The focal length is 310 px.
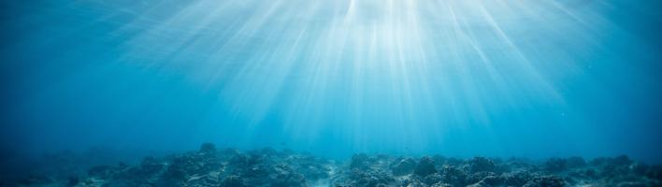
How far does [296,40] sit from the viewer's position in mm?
29750

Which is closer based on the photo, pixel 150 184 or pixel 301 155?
pixel 150 184

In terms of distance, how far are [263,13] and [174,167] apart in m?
14.7

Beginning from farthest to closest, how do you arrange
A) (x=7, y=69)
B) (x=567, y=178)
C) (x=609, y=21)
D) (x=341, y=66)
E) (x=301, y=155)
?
(x=7, y=69)
(x=341, y=66)
(x=609, y=21)
(x=301, y=155)
(x=567, y=178)

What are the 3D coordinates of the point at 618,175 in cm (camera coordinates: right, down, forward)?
(849, 241, 910)

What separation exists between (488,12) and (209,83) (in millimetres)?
55582

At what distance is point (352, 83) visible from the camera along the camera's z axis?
5656cm

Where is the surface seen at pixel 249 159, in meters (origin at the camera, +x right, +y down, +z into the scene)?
(-3.34, 2.69, 12.58)

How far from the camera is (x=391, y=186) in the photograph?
31.2ft

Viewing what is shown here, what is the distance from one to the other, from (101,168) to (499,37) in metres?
30.3

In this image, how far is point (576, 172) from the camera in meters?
10.4

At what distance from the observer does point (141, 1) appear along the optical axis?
21797 millimetres

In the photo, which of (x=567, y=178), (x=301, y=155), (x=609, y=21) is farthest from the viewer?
(x=609, y=21)

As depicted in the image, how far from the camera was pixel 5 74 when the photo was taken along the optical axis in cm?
5303

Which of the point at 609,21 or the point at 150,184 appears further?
the point at 609,21

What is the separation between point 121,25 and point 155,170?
69.6ft

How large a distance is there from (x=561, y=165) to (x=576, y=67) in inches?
1558

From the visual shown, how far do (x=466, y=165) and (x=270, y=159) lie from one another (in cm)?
875

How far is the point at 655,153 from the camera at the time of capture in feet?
259

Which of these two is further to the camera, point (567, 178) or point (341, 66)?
point (341, 66)

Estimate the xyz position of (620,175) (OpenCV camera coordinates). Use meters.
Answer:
(8.45, 2.39, 9.00)

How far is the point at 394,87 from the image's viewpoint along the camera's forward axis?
5941cm

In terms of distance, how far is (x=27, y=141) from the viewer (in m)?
68.4
